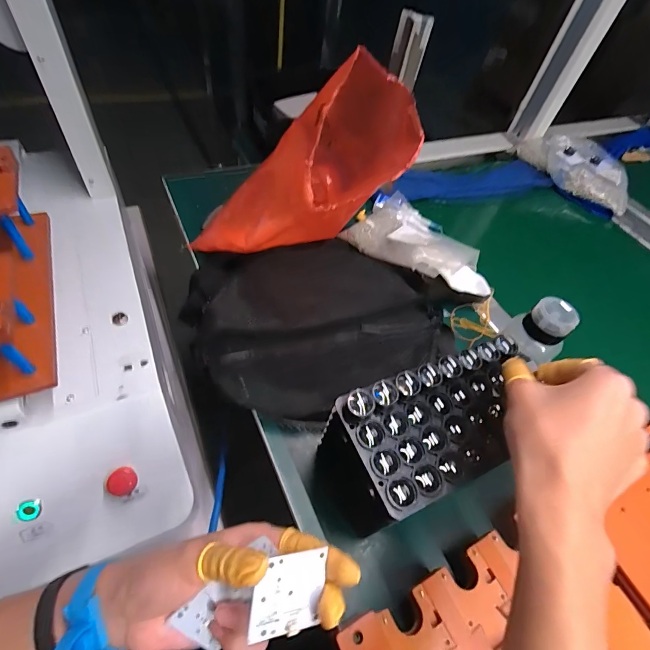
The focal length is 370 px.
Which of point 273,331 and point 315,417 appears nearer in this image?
point 315,417

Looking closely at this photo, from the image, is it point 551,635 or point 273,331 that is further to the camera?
point 273,331

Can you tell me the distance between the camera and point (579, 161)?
2.548ft

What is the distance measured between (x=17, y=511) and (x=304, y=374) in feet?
1.064

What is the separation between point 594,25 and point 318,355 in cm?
87.2

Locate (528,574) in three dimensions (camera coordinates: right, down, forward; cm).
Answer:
(10.5, 12.9, 19.0)

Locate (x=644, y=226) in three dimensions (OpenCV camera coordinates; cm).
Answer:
(61.7, -19.0, 71.2)

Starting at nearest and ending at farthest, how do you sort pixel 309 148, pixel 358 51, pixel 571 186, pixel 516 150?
pixel 309 148
pixel 358 51
pixel 571 186
pixel 516 150

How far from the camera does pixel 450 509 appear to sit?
361 millimetres

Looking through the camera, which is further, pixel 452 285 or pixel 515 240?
pixel 515 240

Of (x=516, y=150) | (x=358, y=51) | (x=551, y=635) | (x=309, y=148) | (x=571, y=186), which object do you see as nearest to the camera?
(x=551, y=635)

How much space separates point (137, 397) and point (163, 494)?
0.117 metres

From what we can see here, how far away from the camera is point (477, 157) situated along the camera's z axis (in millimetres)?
848

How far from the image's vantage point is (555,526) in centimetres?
19.5

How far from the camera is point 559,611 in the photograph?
173 mm

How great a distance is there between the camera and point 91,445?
40.6cm

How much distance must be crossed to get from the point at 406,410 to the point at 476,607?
163 millimetres

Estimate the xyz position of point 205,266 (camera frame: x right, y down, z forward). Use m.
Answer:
(-0.166, -0.082, 0.513)

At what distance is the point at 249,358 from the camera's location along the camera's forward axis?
0.427m

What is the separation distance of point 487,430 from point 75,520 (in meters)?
0.435

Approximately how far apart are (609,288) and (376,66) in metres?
0.677

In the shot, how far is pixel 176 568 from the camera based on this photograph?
0.734 ft

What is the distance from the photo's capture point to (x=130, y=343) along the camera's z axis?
0.454m
